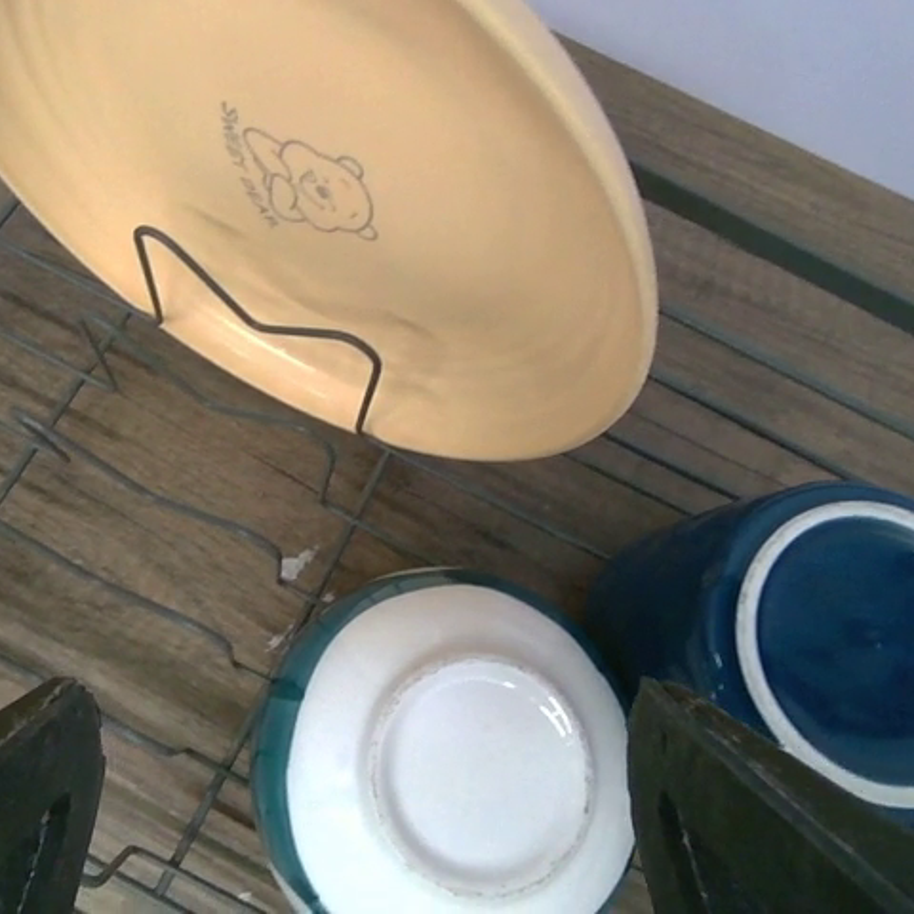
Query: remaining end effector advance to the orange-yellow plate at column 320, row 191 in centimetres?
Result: 13.7 centimeters
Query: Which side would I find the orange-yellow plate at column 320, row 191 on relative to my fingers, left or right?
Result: left
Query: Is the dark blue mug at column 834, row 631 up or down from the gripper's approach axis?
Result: down
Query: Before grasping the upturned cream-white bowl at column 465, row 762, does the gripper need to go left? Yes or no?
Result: no
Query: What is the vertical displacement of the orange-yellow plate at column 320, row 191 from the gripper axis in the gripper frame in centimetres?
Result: 5.2 centimeters up
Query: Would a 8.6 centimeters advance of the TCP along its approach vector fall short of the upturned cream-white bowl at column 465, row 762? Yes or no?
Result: no
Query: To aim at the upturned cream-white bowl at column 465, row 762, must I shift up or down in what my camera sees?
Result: down
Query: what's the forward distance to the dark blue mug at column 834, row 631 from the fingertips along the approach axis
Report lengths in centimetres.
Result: 7.3 centimeters
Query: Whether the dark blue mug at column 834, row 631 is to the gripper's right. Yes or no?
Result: yes
